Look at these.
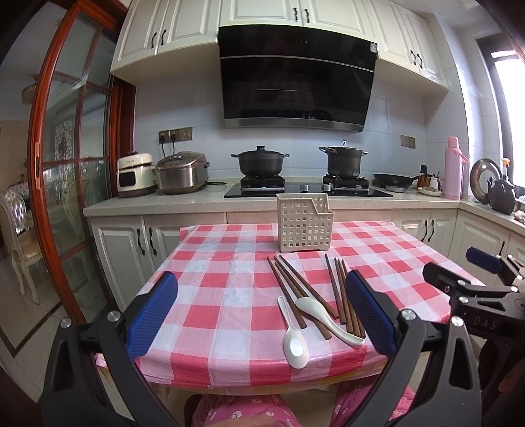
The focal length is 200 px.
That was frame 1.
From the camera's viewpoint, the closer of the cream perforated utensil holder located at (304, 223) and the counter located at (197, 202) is the cream perforated utensil holder.
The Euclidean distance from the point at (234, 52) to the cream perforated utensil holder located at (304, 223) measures 0.965 m.
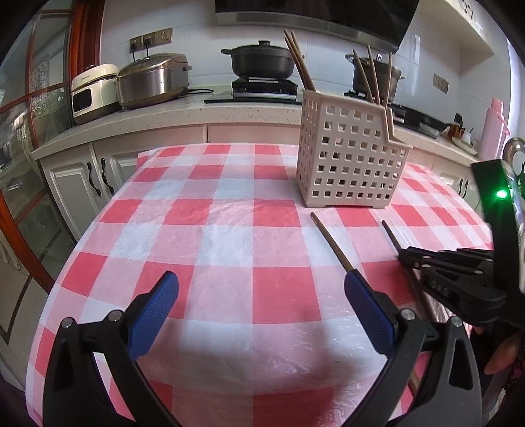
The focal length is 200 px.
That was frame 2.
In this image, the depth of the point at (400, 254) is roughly 0.190 m.
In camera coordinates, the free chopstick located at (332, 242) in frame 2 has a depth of 0.212 m.
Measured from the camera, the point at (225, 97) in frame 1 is 1.005 m away.
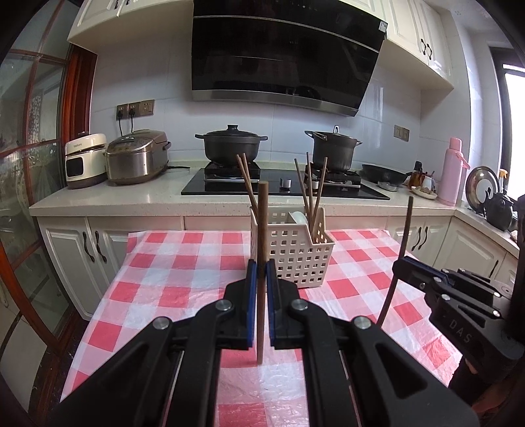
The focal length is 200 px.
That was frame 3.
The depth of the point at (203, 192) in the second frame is 0.287 m.
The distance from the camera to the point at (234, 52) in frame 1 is 0.807 m.
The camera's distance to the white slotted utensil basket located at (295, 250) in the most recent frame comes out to 0.338 m.
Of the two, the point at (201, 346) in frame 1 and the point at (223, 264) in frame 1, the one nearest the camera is the point at (201, 346) in frame 1.
